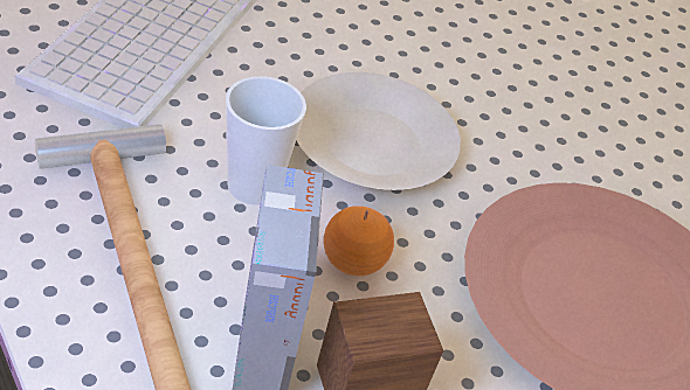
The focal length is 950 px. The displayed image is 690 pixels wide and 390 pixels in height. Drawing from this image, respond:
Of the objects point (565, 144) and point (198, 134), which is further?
point (565, 144)

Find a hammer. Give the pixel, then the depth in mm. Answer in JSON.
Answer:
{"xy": [136, 265], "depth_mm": 748}

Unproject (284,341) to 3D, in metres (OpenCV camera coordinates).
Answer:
(-0.042, 0.102, 0.655)

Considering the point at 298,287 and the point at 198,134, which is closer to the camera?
the point at 298,287

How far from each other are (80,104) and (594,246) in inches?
19.62

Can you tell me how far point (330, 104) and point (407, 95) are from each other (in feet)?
0.270

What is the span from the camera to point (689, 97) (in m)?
1.086

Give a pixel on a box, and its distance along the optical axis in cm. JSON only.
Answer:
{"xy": [278, 283], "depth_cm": 61.0}

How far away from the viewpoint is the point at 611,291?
847mm

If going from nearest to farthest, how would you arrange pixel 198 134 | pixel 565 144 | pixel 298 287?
pixel 298 287 < pixel 198 134 < pixel 565 144

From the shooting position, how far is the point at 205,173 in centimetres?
86.7

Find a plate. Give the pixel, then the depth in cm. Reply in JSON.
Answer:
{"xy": [378, 131], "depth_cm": 94.4}

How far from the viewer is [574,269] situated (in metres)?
0.859

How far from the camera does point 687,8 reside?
1224 mm

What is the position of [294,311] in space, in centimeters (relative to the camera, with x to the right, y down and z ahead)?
(-3.4, 7.8, 63.0)

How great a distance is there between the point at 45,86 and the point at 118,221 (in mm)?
191

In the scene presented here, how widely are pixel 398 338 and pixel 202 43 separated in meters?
0.438

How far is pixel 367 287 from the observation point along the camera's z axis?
0.806 metres

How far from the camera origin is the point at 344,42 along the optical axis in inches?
41.05

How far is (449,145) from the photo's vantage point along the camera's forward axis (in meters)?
0.926
